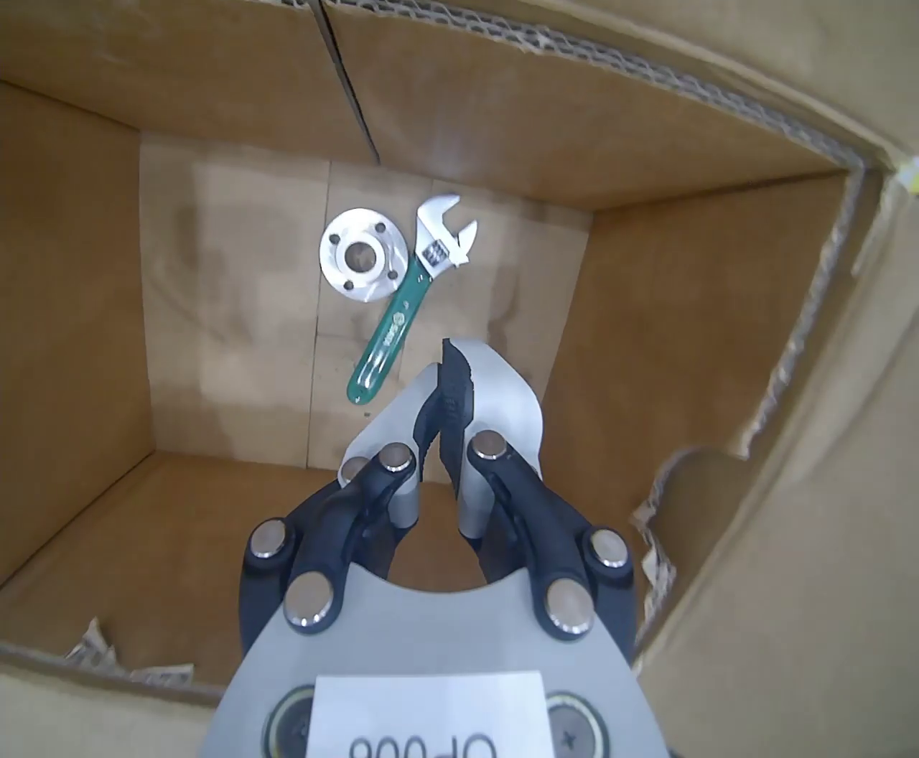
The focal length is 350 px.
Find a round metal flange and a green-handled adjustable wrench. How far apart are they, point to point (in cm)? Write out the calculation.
Round metal flange: at (362, 248), depth: about 22.0 cm
Green-handled adjustable wrench: at (439, 251), depth: about 21.4 cm
Difference across the image: about 5.0 cm
Depth difference = 22.0 - 21.4 = 0.6 cm
Total distance = sqrt(difference across the image^2 + depth difference^2) = sqrt(5.0^2 + 0.6^2) = 5.0 cm
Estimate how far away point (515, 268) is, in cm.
23.1
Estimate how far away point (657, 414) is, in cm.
14.6
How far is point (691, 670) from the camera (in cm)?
12.9
